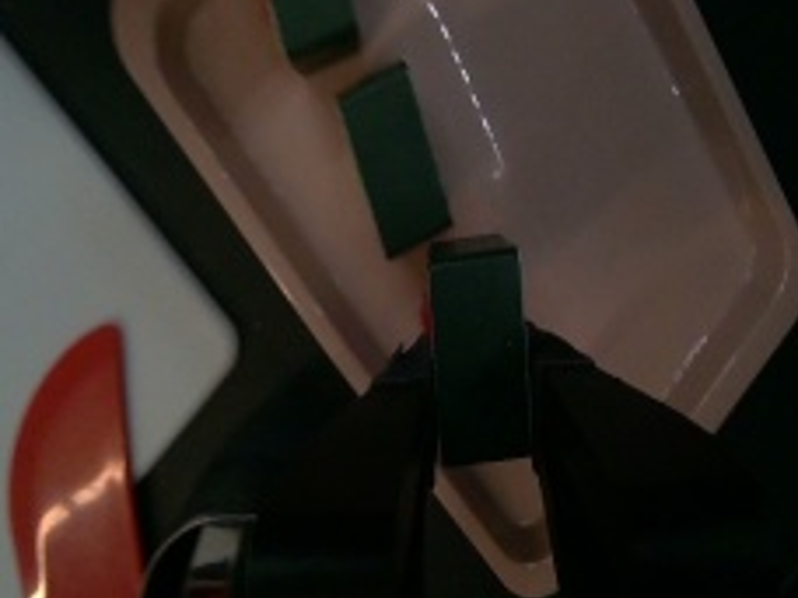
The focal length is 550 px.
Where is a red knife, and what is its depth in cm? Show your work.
Pixel: (75, 536)
Edges: (14, 547), (136, 532)
Span in pixels = √((136 - 14)² + (547 - 532)²) = 123 px
Real span ≈ 3.8 cm
Depth = focal length · real span / span in pixels = 550 · 3.8 / 123 = 17.0 cm
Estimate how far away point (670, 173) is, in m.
0.198
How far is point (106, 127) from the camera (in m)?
0.168
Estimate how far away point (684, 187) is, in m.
0.199
